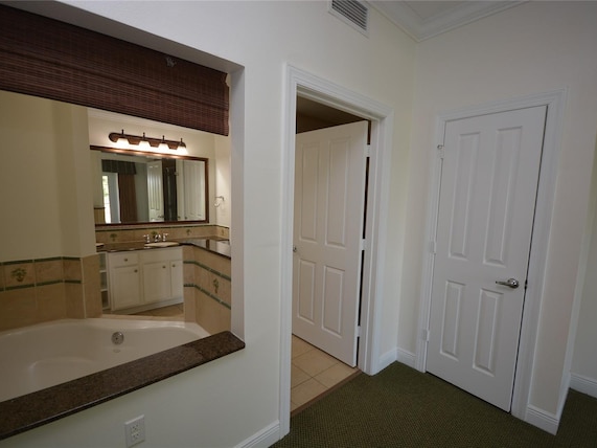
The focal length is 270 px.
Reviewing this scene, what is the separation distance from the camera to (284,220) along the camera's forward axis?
4.90 feet

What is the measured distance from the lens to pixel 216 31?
1.19m

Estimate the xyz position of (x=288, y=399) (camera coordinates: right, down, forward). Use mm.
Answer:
(-57, 1055, 1641)

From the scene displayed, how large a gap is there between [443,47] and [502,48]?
41 centimetres

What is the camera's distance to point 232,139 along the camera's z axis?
4.57ft

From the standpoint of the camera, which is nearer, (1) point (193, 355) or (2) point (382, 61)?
(1) point (193, 355)

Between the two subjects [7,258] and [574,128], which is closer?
[574,128]

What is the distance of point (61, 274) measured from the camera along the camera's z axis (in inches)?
83.6

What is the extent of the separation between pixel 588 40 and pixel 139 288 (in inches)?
173

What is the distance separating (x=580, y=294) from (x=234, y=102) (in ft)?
8.71

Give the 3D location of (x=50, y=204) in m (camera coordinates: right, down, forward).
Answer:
(-1.76, -0.14, 2.04)

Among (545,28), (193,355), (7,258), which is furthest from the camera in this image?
(7,258)

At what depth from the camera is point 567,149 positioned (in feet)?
4.99

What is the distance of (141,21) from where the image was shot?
1.03m

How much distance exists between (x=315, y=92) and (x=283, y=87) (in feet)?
0.76

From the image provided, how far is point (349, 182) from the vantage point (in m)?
2.22

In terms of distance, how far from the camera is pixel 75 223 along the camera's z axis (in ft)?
6.90

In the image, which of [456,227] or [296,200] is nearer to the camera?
[456,227]

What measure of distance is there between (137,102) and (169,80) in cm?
18

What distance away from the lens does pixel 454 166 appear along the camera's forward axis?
6.47 feet

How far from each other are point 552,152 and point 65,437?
2.71m

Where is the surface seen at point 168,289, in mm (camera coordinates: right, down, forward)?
(-1639, 836, 3558)

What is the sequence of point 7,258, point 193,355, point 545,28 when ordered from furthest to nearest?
point 7,258
point 545,28
point 193,355
